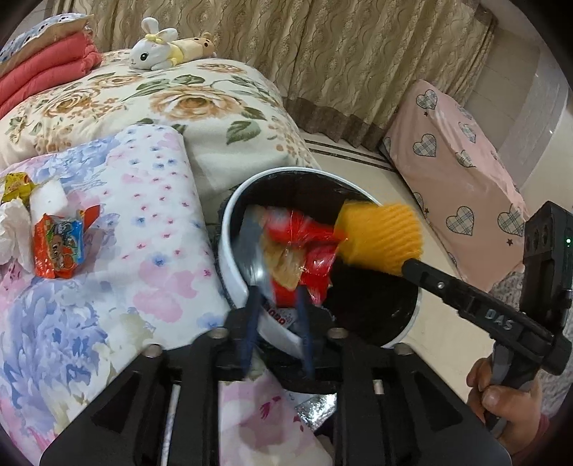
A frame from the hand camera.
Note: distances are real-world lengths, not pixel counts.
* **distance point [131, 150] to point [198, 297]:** 24 cm.
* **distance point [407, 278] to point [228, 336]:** 14 cm.
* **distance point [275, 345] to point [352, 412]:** 10 cm.
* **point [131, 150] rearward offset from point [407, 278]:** 9 cm.
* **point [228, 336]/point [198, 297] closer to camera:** Point [228, 336].
